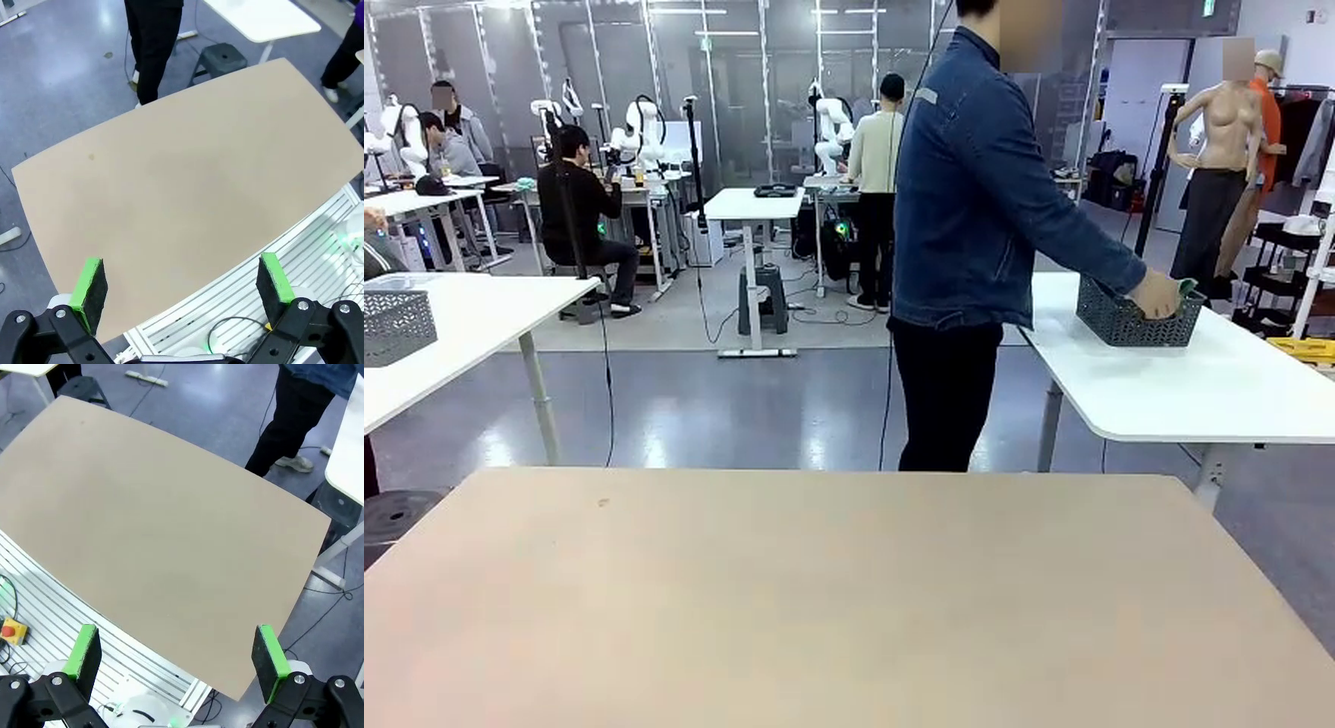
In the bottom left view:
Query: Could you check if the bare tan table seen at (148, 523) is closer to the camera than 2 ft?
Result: no
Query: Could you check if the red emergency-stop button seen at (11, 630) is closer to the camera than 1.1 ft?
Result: no
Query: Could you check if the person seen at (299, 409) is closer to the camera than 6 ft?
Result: yes
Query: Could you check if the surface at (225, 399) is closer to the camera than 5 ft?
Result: no
